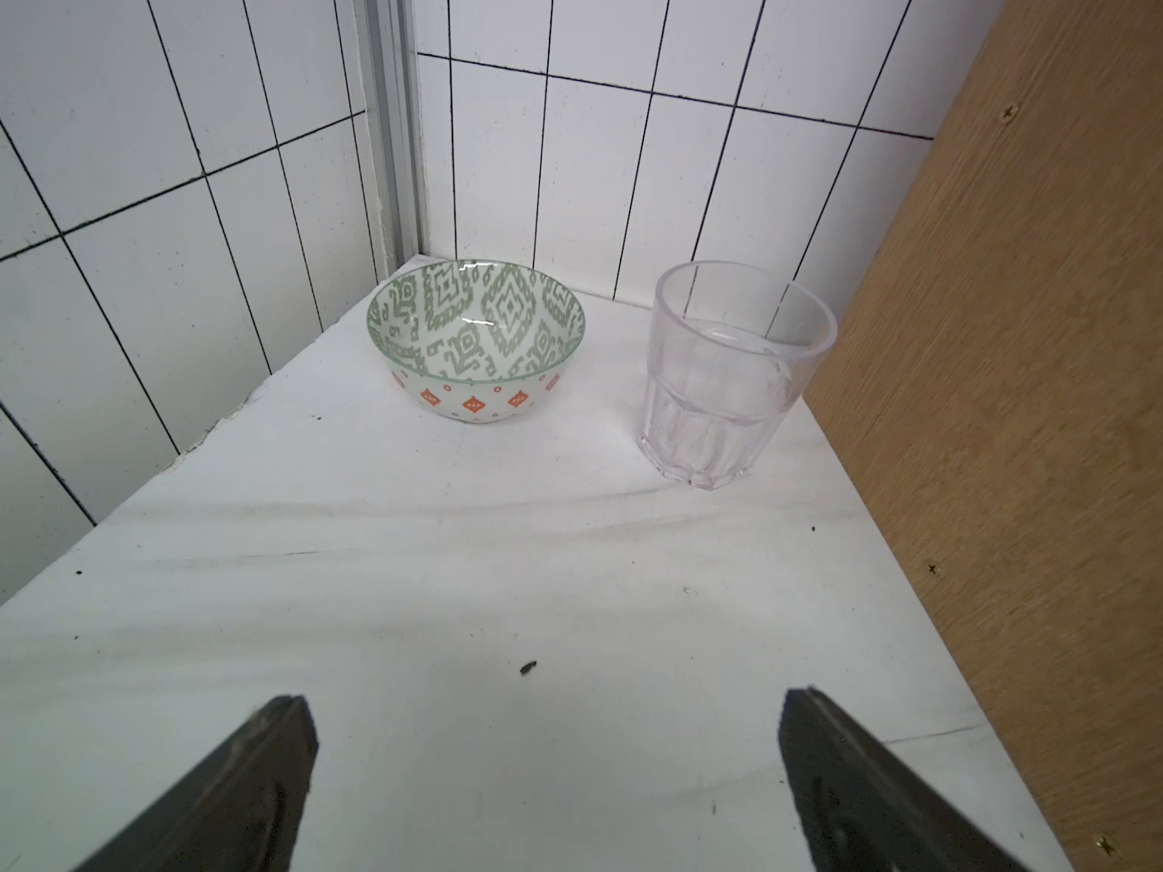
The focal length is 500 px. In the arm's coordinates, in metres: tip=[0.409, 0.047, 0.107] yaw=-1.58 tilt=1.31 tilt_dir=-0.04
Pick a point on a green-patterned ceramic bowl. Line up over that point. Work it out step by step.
Green-patterned ceramic bowl: pixel (478, 321)
Spot straight below the gripper: (500, 836)
Error right in the picture ≈ -0.024 m
Error up in the picture ≈ 0.246 m
Picture right, in the arm's axes = (cos(yaw), sin(yaw)) = (cos(-1.58), sin(-1.58)) = (-0.009, -1.000)
Picture up, in the arm's axes = (-sin(yaw), cos(yaw)) = (1.000, -0.009)
Move = error right × picture right + error up × picture up = -0.024 × (-0.009, -1.000) + 0.246 × (1.000, -0.009) = (0.246, 0.022) m
Goal = tip + move = (0.409, 0.047) + (0.246, 0.022) = (0.655, 0.069) m
Distance to move = √(0.246² + 0.022²) = 0.247 m
Lined up before moving (within 0.02 m)? 0.247 ≥ 0.02, so no
